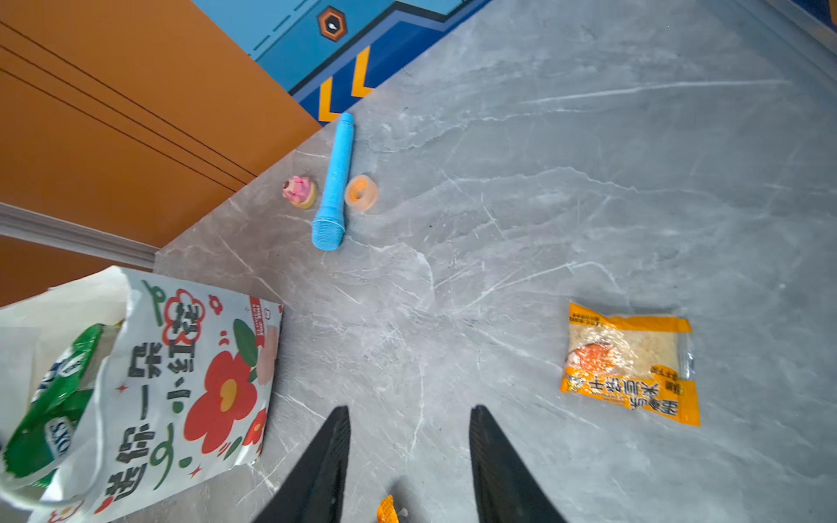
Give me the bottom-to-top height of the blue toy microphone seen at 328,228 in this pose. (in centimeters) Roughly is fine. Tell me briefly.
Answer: It's 5 cm tall.
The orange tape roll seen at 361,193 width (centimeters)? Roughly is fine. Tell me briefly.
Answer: It's about 5 cm across.
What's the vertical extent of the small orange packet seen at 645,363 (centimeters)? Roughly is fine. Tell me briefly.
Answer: It stands 3 cm high.
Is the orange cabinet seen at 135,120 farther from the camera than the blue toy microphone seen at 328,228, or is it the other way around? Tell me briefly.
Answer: The orange cabinet is deeper.
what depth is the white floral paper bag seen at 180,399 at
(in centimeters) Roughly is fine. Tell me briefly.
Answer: I'd say 27 cm.
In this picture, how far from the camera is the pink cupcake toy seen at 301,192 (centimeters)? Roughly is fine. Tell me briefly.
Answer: Its depth is about 51 cm.
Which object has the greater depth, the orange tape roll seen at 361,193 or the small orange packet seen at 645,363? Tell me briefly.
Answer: The more distant is the orange tape roll.
